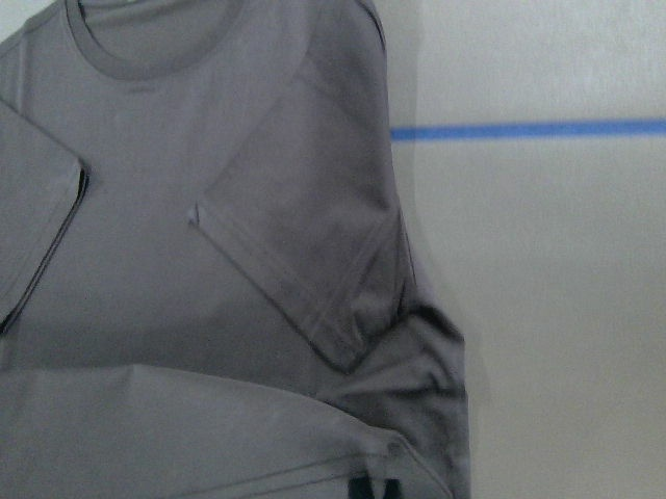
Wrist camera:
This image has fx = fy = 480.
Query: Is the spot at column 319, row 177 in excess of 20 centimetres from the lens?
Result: yes
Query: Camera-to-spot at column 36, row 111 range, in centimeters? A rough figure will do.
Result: 44 centimetres
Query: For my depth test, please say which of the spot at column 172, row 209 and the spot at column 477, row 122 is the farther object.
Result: the spot at column 172, row 209
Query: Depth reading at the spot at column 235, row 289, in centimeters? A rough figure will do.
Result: 36 centimetres
